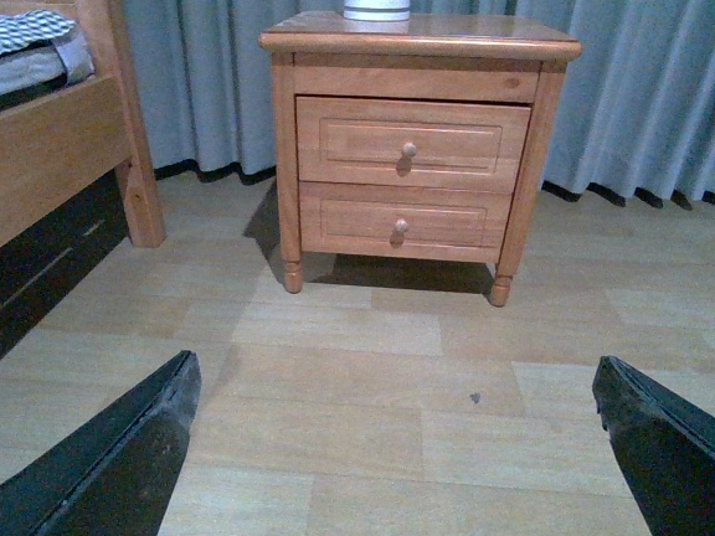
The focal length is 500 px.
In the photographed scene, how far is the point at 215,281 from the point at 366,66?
1.734ft

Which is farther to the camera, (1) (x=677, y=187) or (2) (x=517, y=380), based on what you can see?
(1) (x=677, y=187)

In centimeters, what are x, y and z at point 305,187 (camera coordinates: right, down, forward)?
(-8.9, -13.8, 85.6)

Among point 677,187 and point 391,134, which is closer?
point 391,134

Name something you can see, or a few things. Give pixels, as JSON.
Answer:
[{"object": "nightstand", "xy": [420, 37]}]

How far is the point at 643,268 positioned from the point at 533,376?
505mm

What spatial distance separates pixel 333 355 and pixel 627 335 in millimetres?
541

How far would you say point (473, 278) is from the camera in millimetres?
1059

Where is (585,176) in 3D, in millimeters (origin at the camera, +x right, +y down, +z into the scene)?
(593, -238, 1293)

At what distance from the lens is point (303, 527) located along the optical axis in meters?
0.580

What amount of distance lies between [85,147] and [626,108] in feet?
3.972

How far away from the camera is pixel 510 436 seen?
703 mm

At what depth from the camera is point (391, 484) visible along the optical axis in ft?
2.073

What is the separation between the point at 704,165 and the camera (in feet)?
4.182

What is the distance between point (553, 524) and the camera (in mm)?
592

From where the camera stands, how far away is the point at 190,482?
0.625m

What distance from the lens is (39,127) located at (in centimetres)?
70.6
